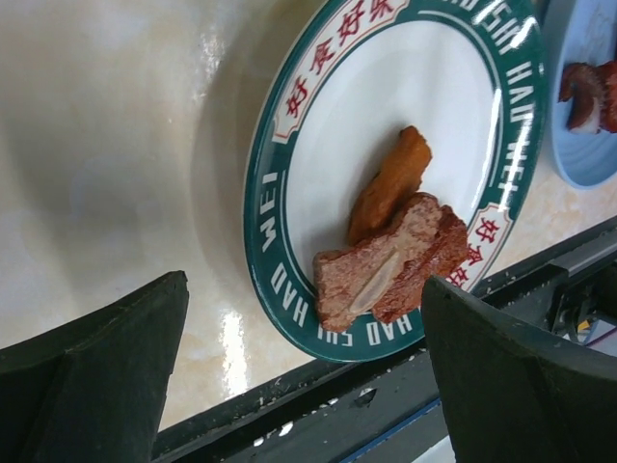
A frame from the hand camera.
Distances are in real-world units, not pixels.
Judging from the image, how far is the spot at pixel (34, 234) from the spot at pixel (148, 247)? 39 mm.
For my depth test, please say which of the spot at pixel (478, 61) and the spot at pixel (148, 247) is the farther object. The spot at pixel (478, 61).
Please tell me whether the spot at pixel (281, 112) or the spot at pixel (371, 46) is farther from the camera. The spot at pixel (371, 46).
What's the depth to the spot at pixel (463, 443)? 111 mm.
